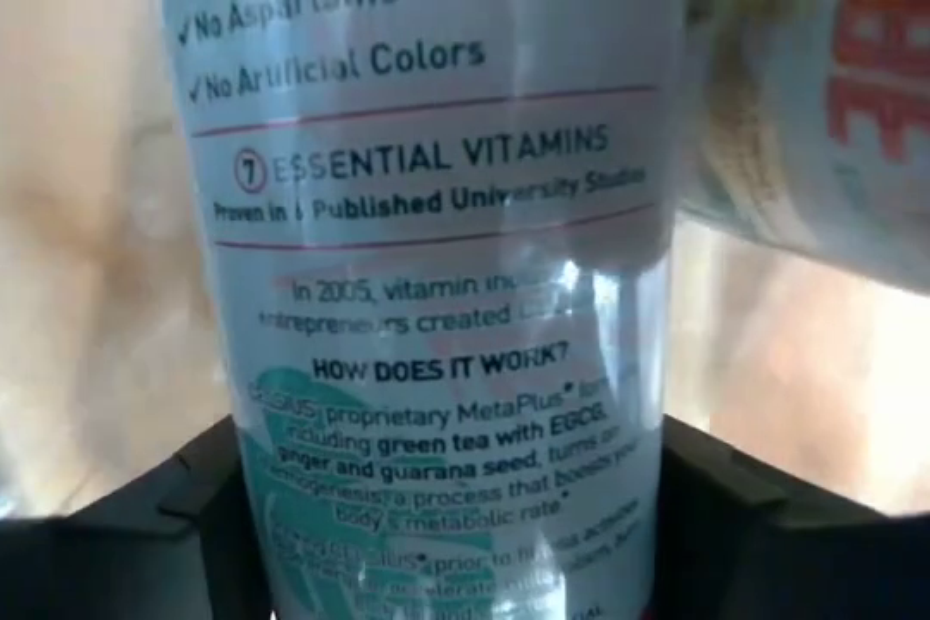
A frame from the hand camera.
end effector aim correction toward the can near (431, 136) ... 0.7 cm to the left, then 5.2 cm up
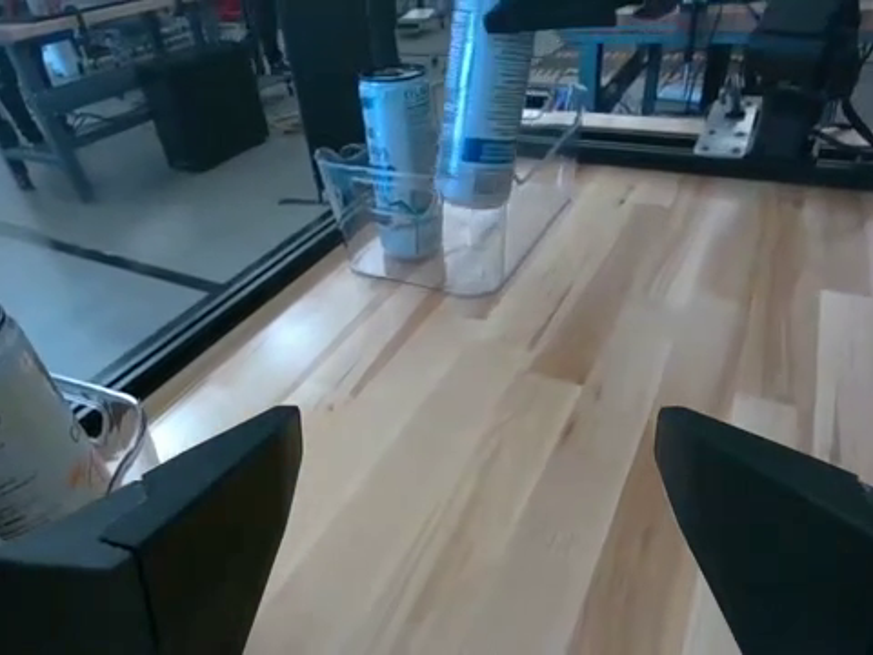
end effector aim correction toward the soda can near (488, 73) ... 2.4 cm to the right, then 8.3 cm up
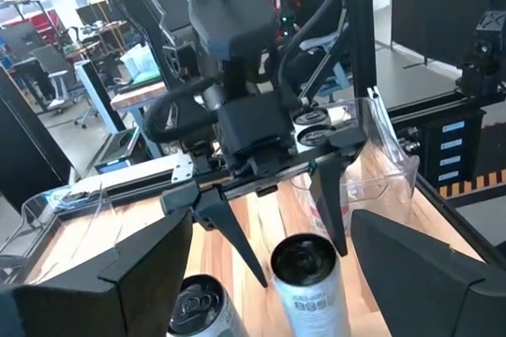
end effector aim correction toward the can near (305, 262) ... 3.6 cm to the right, then 9.9 cm down
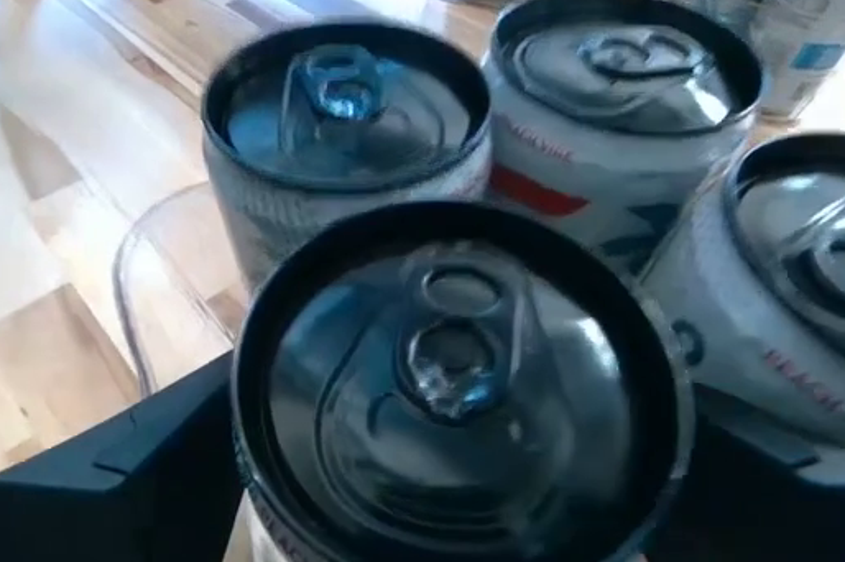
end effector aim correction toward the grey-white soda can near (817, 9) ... 23.8 cm to the right, then 9.0 cm up
